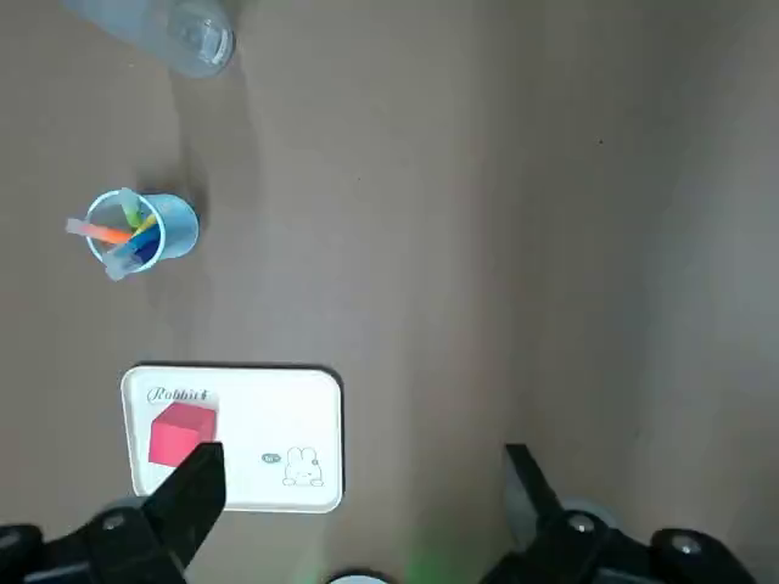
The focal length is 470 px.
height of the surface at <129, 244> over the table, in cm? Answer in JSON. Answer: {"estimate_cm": 9.2}
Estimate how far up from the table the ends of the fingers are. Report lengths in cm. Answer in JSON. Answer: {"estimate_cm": 46.1}
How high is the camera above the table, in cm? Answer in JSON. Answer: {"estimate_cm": 60.3}
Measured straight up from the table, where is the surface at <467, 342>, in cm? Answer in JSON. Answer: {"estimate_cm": 0.0}
